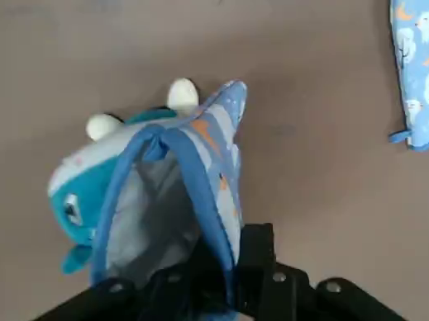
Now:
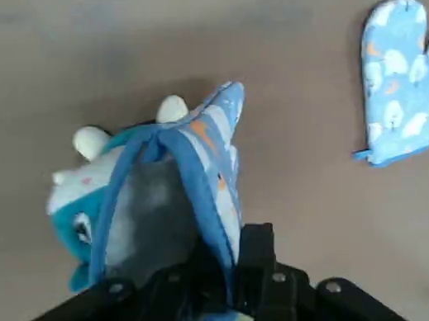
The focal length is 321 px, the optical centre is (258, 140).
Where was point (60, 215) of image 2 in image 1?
[56, 197]
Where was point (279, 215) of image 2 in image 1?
[308, 205]
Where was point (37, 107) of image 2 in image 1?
[52, 96]
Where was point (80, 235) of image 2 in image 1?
[71, 217]
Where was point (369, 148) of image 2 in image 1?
[407, 128]
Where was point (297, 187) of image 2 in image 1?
[326, 174]
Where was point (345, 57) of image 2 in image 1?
[372, 25]
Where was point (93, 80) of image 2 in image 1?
[102, 66]
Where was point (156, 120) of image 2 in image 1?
[166, 105]
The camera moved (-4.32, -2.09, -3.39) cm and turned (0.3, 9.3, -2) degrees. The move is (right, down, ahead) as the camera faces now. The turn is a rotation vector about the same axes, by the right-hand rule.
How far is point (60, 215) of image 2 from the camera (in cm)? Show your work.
In image 1: (56, 197)
Lens distortion: small
Corrected for the turn = (56, 197) rotated by (-0.3, -9.3, 2) degrees = (-28, 197)
Disparity in x = -28 - 60 = -88 px
Pixels from centre = -28 - 258 = -286 px
Depth = (focal length * move right - pixels from centre * move ahead) / disparity = (321 * (-4.32) - (-286) * (-3.39)) / (-88) = (-1386.72 - 969.54) / (-88) = -2356.26 / (-88) = 26.8 cm
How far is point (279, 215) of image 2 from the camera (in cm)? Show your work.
In image 1: (308, 205)
Lens distortion: small
Corrected for the turn = (308, 205) rotated by (-0.3, -9.3, 2) degrees = (253, 207)
Disparity in x = 253 - 279 = -26 px
Pixels from centre = 253 - 258 = -5 px
Depth = (focal length * move right - pixels from centre * move ahead) / disparity = (321 * (-4.32) - (-5) * (-3.39)) / (-26) = (-1386.72 - 16.95) / (-26) = -1403.67 / (-26) = 54.0 cm
